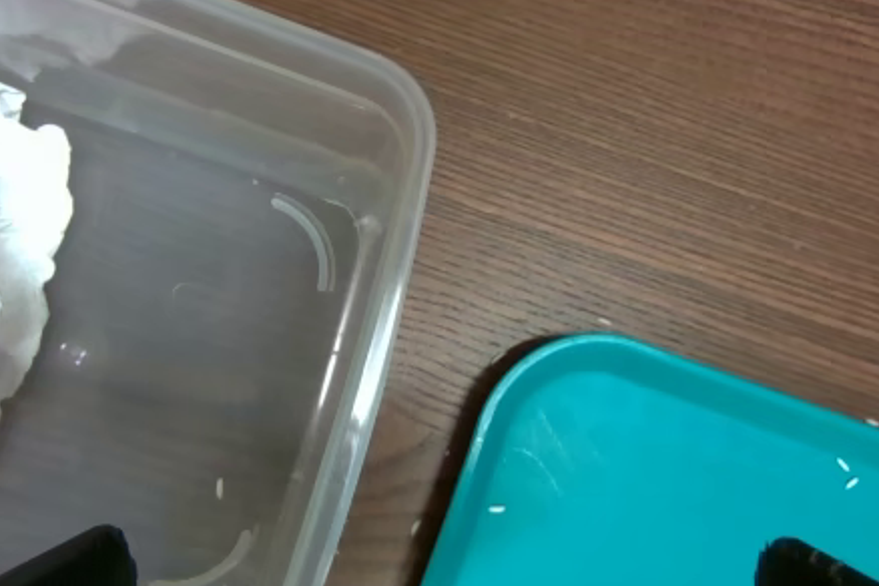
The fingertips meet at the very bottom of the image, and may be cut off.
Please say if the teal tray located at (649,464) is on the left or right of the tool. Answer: Right.
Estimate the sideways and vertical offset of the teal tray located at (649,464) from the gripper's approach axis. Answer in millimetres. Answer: Right by 82 mm / down by 90 mm.
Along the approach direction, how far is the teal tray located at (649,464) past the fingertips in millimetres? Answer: 141 mm.
